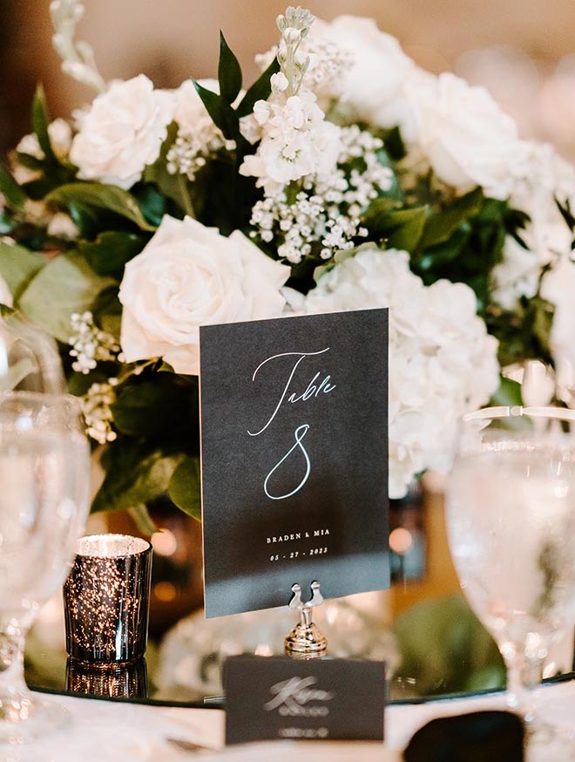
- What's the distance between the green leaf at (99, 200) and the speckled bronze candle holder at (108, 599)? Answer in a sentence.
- Going straight from the green leaf at (99, 200) to the speckled bronze candle holder at (108, 599) covers 28 cm.
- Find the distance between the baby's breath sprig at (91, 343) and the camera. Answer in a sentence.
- In this image, the depth of the baby's breath sprig at (91, 343) is roughly 102 cm.
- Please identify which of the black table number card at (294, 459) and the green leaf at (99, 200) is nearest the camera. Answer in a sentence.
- Of the two, the black table number card at (294, 459) and the green leaf at (99, 200), the one nearest the camera is the black table number card.
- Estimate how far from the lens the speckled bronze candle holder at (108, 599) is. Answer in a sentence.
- The speckled bronze candle holder at (108, 599) has a depth from the camera of 90 cm.
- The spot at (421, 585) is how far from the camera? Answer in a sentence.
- The estimated depth of the spot at (421, 585) from the camera is 101 cm.
